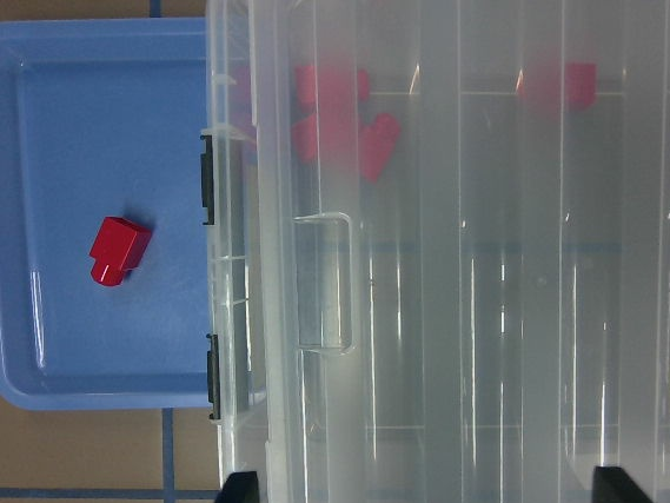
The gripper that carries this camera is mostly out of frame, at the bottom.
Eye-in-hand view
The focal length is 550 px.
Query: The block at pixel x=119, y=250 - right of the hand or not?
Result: No.
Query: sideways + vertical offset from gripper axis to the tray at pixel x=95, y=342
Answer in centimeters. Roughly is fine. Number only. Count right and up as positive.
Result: -27, -3
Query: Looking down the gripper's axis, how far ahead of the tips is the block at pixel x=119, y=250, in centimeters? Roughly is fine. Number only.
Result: 31
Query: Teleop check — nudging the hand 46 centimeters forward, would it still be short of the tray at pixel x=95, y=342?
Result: No.
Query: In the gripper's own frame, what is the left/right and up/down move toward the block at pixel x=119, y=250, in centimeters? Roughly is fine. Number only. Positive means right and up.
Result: -24, 5
